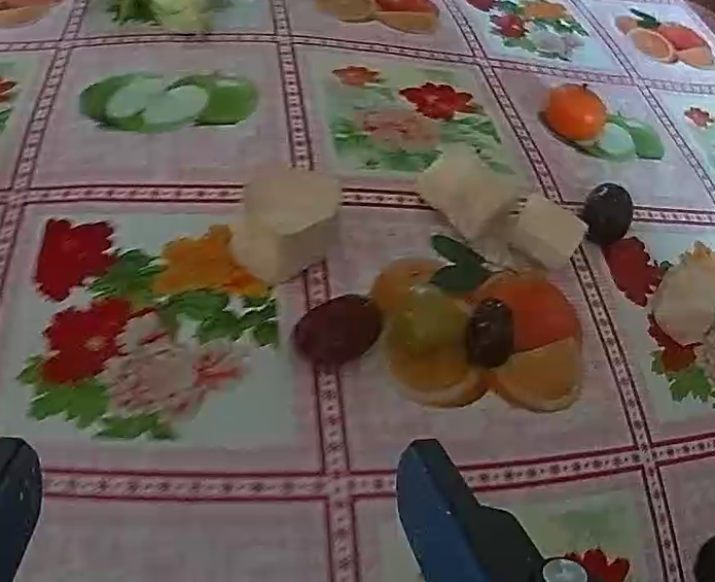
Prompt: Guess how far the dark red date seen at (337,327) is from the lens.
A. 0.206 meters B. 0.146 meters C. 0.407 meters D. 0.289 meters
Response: A. 0.206 meters

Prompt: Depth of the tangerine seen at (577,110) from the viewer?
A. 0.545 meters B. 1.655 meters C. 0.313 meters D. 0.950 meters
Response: C. 0.313 meters

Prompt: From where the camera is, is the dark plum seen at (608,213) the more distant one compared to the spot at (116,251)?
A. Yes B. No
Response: A. Yes

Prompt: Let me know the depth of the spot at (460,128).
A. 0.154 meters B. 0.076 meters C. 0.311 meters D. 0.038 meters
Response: C. 0.311 meters

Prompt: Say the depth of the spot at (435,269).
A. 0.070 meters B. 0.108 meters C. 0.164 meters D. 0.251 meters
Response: D. 0.251 meters

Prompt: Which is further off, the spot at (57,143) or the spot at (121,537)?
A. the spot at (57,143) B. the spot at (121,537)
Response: A. the spot at (57,143)

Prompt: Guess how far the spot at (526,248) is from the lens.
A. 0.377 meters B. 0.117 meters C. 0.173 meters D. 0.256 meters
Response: D. 0.256 meters

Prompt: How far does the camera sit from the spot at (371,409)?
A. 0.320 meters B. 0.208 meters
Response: B. 0.208 meters

